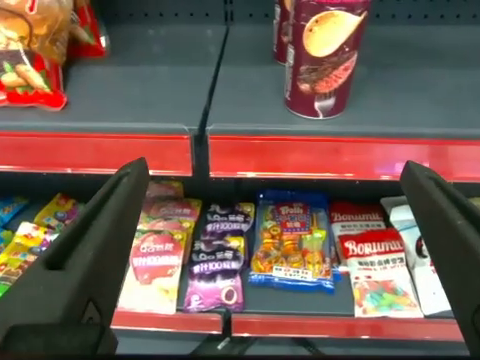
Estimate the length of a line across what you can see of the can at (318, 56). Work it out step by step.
True size ≈ 6.2 cm
Endpoints: (287, 53), (356, 61)
Size in pixels = √((356 − 287)² + (61 − 53)²) = 69 px
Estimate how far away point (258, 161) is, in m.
0.314
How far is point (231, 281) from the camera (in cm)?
62.8
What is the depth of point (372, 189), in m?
0.771
